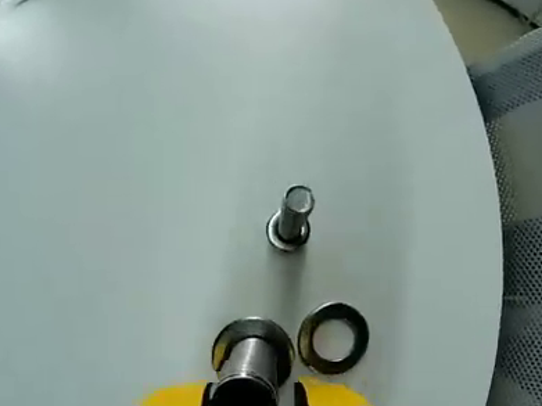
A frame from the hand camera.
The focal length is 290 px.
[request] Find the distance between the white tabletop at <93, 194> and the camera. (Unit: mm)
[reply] Approx. 154 millimetres.
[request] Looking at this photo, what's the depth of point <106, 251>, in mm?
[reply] Approx. 145 millimetres.
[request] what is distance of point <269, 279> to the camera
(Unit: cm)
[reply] Approx. 14.1 centimetres.
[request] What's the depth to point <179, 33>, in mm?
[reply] Approx. 188 millimetres.
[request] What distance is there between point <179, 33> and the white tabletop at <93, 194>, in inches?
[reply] Approx. 5.2 inches.
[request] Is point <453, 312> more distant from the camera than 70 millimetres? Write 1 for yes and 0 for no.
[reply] 1
